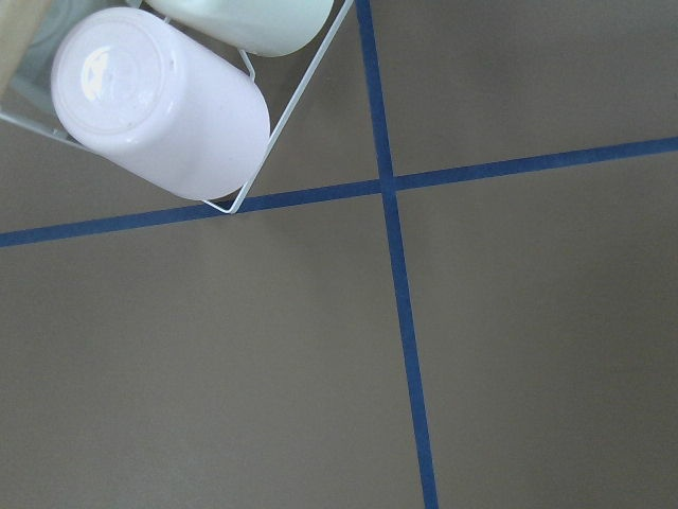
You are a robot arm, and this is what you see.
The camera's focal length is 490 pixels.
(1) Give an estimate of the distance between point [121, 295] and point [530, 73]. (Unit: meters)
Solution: Approx. 0.328 metres.
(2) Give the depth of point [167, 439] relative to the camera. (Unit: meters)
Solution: Approx. 0.359 metres.
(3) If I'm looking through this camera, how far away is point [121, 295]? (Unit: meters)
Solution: Approx. 0.355 metres.
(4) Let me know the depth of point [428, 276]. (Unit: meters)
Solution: Approx. 0.348 metres.
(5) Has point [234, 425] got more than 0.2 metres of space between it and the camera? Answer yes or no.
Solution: Yes.
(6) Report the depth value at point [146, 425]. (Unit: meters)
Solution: Approx. 0.359 metres.
